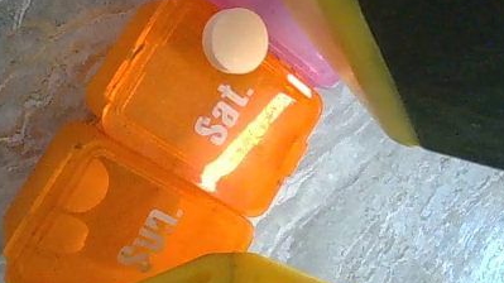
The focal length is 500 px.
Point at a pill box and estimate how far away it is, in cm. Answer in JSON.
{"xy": [180, 108], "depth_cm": 8.6}
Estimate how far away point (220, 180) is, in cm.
9.1
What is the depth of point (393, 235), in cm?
14.8
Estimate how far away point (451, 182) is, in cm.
15.7
